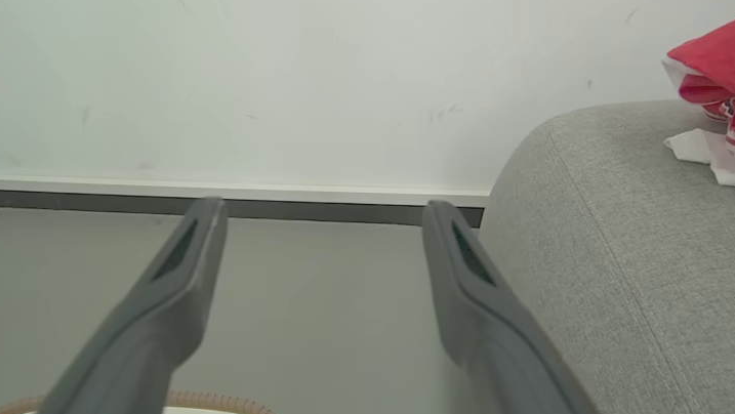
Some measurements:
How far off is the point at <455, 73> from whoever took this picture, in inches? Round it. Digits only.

28

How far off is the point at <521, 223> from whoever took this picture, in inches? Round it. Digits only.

17

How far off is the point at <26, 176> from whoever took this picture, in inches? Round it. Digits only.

34

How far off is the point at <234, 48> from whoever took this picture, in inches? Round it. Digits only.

27

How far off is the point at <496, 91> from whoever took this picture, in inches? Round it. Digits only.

28

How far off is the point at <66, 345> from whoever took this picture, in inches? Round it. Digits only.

26

